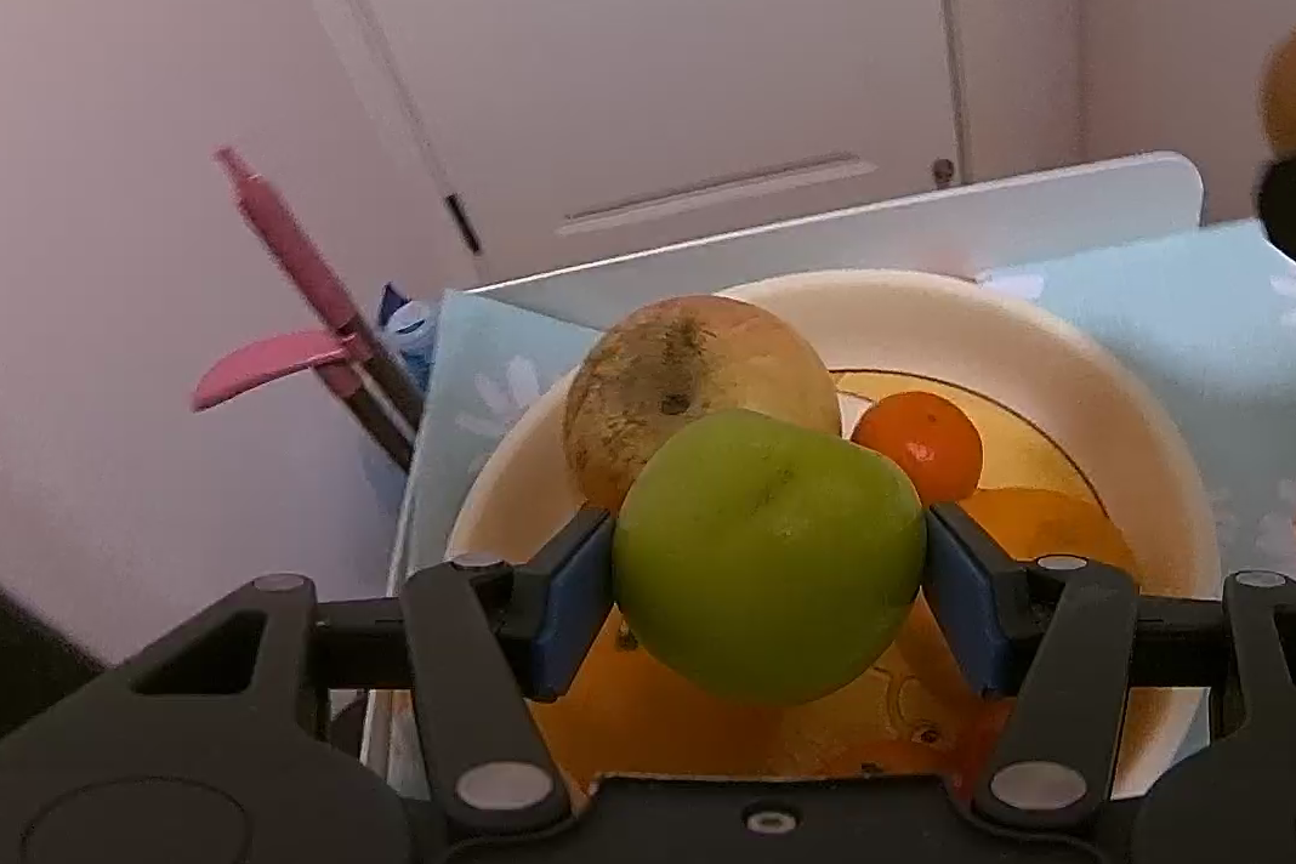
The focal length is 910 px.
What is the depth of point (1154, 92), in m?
0.991
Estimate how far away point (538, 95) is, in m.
1.188
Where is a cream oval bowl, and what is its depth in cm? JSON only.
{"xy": [949, 330], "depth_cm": 27.2}
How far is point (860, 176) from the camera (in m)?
1.338
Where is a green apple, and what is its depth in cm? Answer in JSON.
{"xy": [767, 544], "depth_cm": 12.4}
